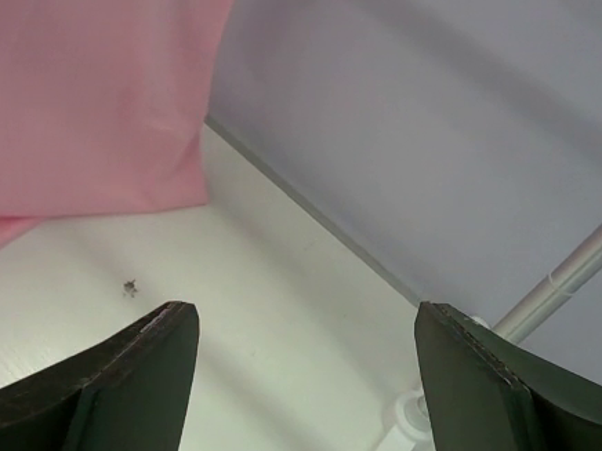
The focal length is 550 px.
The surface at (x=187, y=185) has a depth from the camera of 65 cm.
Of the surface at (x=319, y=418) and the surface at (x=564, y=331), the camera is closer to the surface at (x=319, y=418).
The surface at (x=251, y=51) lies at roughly 71 cm from the camera.
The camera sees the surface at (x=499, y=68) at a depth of 55 cm.
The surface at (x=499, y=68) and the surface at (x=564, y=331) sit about 32 cm from each other.
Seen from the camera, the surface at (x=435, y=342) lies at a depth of 13 cm.
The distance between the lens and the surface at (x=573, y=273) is 39 cm.
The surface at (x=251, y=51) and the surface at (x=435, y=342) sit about 64 cm from each other.
